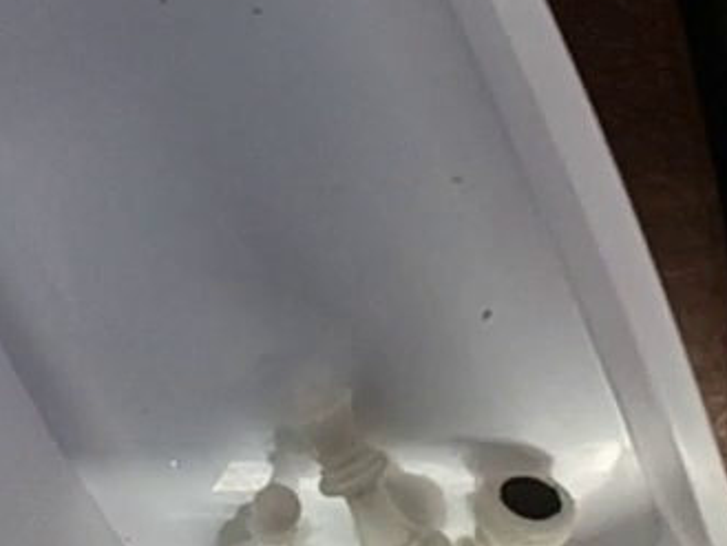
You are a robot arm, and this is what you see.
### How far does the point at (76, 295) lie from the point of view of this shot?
About 125mm.

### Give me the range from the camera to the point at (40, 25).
Roughly 115mm from the viewpoint.

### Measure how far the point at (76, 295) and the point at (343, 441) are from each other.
They're about 54mm apart.

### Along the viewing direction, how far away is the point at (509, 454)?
Around 129mm.

